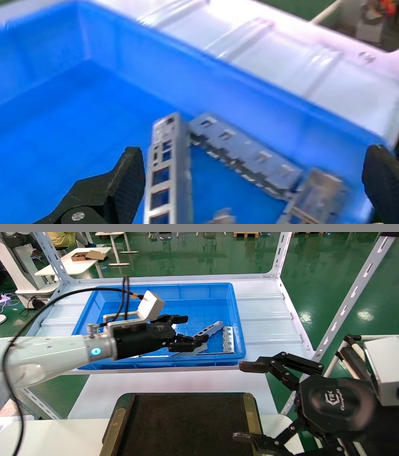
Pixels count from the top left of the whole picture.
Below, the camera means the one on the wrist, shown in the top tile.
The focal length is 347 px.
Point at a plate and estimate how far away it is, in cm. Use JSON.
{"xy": [245, 154], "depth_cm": 31.0}
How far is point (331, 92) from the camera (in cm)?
42.9
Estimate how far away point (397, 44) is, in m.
1.182
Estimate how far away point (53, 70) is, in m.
0.378
